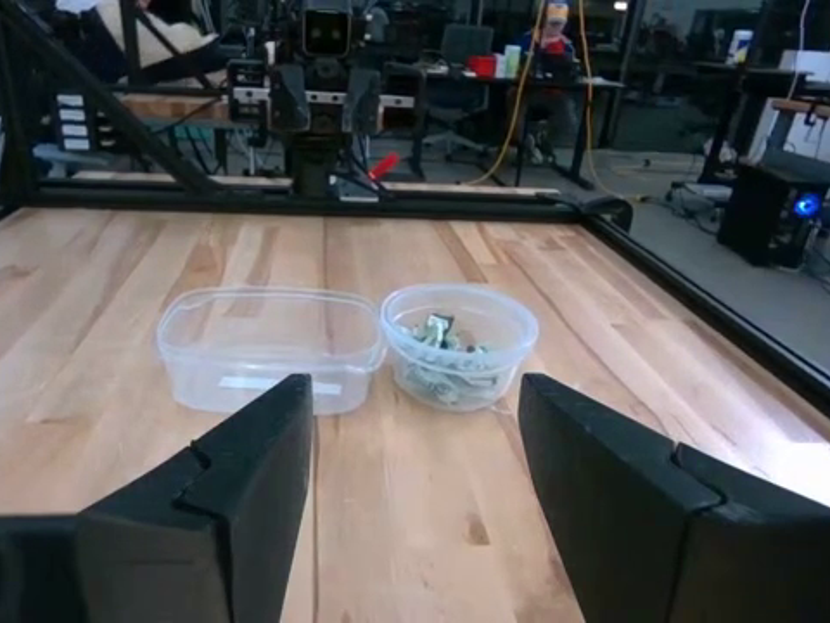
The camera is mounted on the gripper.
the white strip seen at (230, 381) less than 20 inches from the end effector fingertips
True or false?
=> true
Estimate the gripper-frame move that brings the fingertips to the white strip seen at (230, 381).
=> 4.0 inches left, 4.4 inches down, 8.8 inches forward
